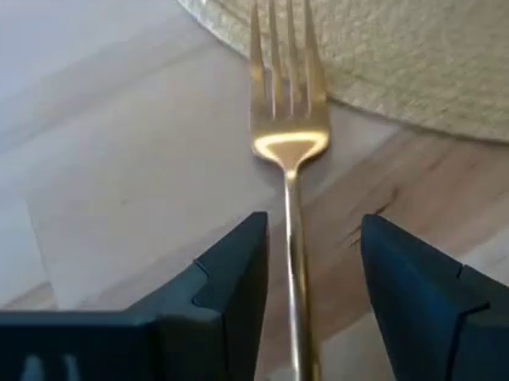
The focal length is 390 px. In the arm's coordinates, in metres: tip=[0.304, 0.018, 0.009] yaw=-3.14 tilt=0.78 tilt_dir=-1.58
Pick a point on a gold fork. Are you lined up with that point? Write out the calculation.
Gold fork: at (289, 152)
Going straight down, the gripper lands at: (316, 251)
Offset right in the picture ~ -0.009 m
Offset up in the picture ~ 0.033 m
Picture right, in the arm's axes = (cos(yaw), sin(yaw)) = (cos(-3.14), sin(-3.14)) = (-1.000, -0.002)
Picture up, in the arm's axes = (-sin(yaw), cos(yaw)) = (0.002, -1.000)
Move = offset right * picture right + offset up * picture up = -0.009 * (-1.000, -0.002) + 0.033 * (0.002, -1.000) = (0.009, -0.033) m
New position = tip + move = (0.304, 0.018) + (0.009, -0.033) = (0.313, -0.015) m
Length of the move = sqrt(0.009**2 + (-0.033)**2) = 0.034 m
Lined up (within 0.02 m)? 0.034 >= 0.02, so no
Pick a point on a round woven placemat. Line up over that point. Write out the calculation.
Round woven placemat: at (478, 43)
Going straight down, the gripper lands at: (316, 251)
Offset right in the picture ~ 0.063 m
Offset up in the picture ~ 0.076 m
Picture right, in the arm's axes = (cos(yaw), sin(yaw)) = (cos(-3.14), sin(-3.14)) = (-1.000, -0.002)
Picture up, in the arm's axes = (-sin(yaw), cos(yaw)) = (0.002, -1.000)
Move = offset right * picture right + offset up * picture up = 0.063 * (-1.000, -0.002) + 0.076 * (0.002, -1.000) = (-0.063, -0.076) m
New position = tip + move = (0.304, 0.018) + (-0.063, -0.076) = (0.241, -0.058) m
Length of the move = sqrt((-0.063)**2 + (-0.076)**2) = 0.099 m
Lined up before moving (within 0.02 m)? 0.099 >= 0.02, so no
